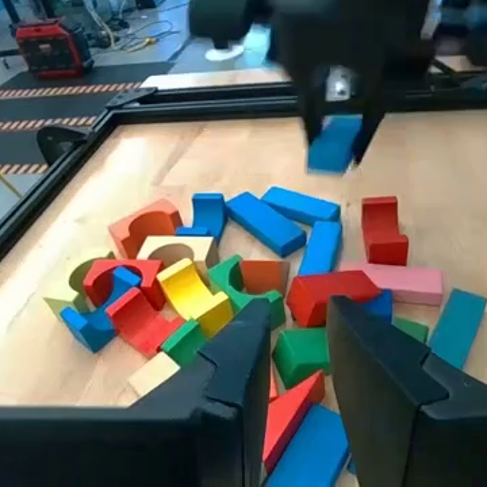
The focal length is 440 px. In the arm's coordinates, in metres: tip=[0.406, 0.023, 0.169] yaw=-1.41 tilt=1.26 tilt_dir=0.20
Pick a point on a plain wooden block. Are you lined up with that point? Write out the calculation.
Plain wooden block: at (160, 367)
Where the gripper would land if it went straight down: below the picture
Offset right in the picture ≈ -0.092 m
Offset up in the picture ≈ 0.099 m
Picture right, in the arm's axes = (cos(yaw), sin(yaw)) = (cos(-1.41), sin(-1.41)) = (0.160, -0.987)
Picture up, in the arm's axes = (-sin(yaw), cos(yaw)) = (0.987, 0.160)
Move = offset right * picture right + offset up * picture up = -0.092 * (0.160, -0.987) + 0.099 * (0.987, 0.160) = (0.083, 0.107) m
Target = tip + move = (0.406, 0.023) + (0.083, 0.107) = (0.489, 0.130) m
Length of the move = sqrt(0.083^2 + 0.107^2) = 0.135 m
Lined up (within 0.02 m)? 0.135 >= 0.02, so no
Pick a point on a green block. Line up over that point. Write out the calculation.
Green block: at (300, 353)
Where the gripper would land if it went straight down: below the picture
Offset right in the picture ≈ -0.002 m
Offset up in the picture ≈ 0.107 m
Picture right, in the arm's axes = (cos(yaw), sin(yaw)) = (cos(-1.41), sin(-1.41)) = (0.160, -0.987)
Picture up, in the arm's axes = (-sin(yaw), cos(yaw)) = (0.987, 0.160)
Move = offset right * picture right + offset up * picture up = -0.002 * (0.160, -0.987) + 0.107 * (0.987, 0.160) = (0.105, 0.019) m
Target = tip + move = (0.406, 0.023) + (0.105, 0.019) = (0.511, 0.042) m
Length of the move = sqrt(0.105^2 + 0.019^2) = 0.107 m
Lined up before moving (within 0.02 m)? 0.107 >= 0.02, so no
